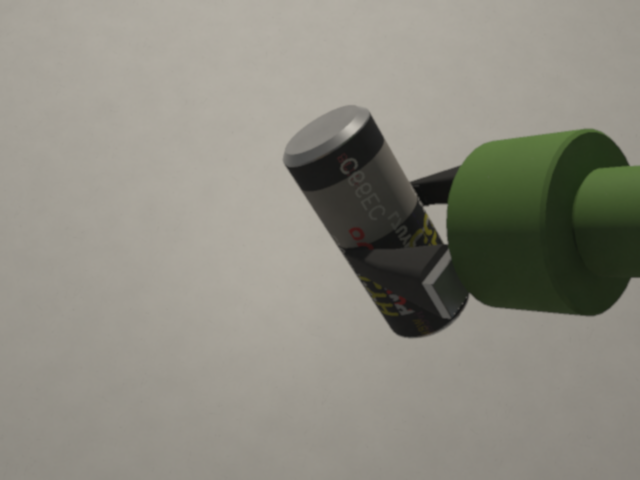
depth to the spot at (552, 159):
27.6 cm
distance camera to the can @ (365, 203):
36.1 cm
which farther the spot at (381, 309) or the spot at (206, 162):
The spot at (206, 162)
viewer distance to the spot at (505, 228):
28.3 cm
